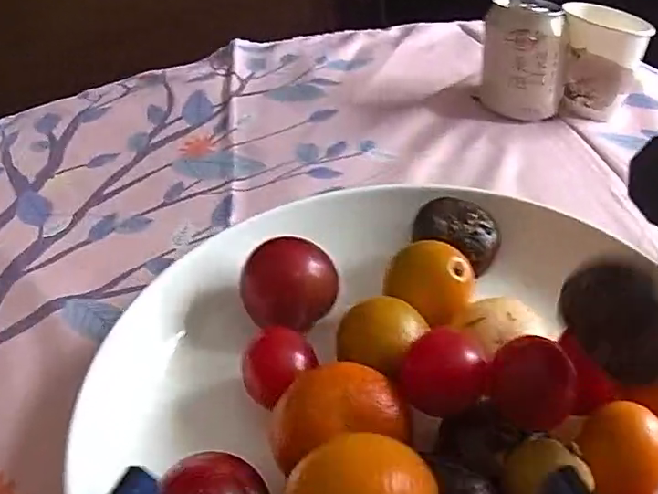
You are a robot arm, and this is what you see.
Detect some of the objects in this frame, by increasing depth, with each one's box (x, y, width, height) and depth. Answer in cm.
red tomato: [490, 335, 87, 97], 16.1 cm
orange fruit: [269, 361, 142, 113], 16.6 cm
red tomato: [398, 327, 92, 91], 17.4 cm
red tomato: [559, 328, 62, 87], 17.7 cm
orange fruit: [336, 296, 93, 82], 19.5 cm
red tomato: [242, 326, 76, 83], 20.0 cm
orange fruit: [383, 240, 92, 87], 21.5 cm
white paper cup: [563, 2, 93, 119], 34.8 cm

